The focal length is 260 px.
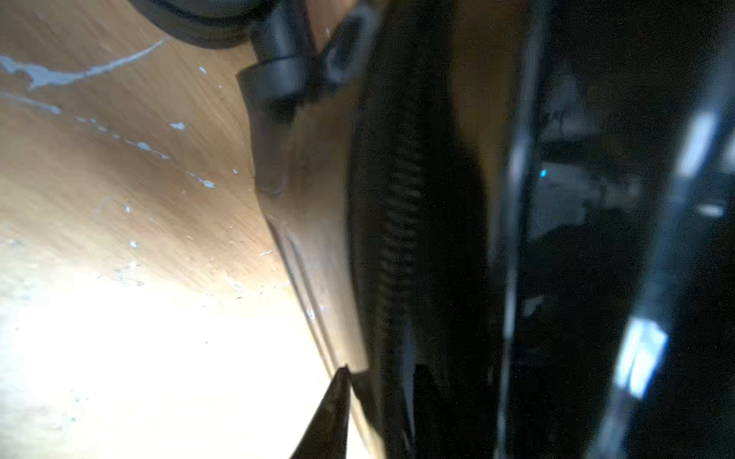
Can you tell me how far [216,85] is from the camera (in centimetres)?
11.6

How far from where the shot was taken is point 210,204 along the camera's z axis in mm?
125

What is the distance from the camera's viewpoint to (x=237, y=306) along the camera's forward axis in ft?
0.474

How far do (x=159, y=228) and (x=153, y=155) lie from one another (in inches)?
1.17

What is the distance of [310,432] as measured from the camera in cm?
6.5

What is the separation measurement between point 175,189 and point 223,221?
2.4cm

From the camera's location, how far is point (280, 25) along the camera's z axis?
10.7 centimetres

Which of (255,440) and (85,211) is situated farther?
(255,440)

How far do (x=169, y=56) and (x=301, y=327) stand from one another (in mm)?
151

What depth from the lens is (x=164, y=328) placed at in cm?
12.6

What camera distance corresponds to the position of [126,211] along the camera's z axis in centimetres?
10.8

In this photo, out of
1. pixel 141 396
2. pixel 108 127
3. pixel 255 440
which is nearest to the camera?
pixel 108 127

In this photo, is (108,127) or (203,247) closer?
(108,127)

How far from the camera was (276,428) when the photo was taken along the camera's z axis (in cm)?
18.0

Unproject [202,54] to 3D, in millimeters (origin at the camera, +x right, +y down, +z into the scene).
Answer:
(-72, -71, 111)

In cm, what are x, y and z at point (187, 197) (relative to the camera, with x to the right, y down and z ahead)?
(-8.5, -1.4, 11.9)

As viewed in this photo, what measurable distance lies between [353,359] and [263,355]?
10.2cm

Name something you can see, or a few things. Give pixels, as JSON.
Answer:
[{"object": "zipper track", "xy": [401, 207]}]
